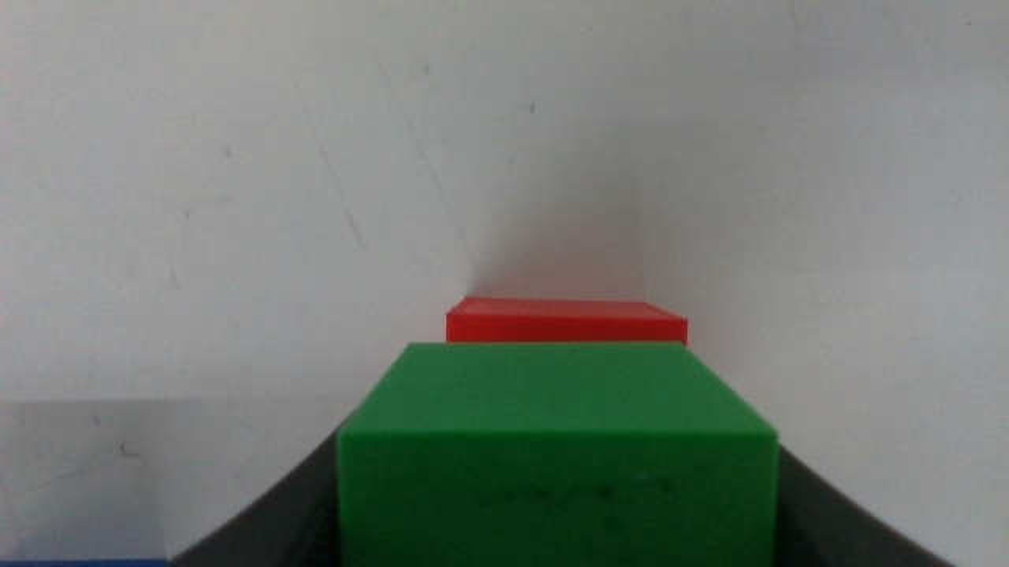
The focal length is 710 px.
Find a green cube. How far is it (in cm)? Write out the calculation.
Pixel: (560, 459)
Endpoints: (338, 455), (778, 455)
Apparent span = 778 - 338 = 440 px
Actual span ~ 5.8 cm
Depth = focal length * actual span / apparent span = 710 * 5.8 / 440 = 9.4 cm
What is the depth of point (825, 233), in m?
0.195
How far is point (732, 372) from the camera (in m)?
0.198
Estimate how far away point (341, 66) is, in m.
0.192
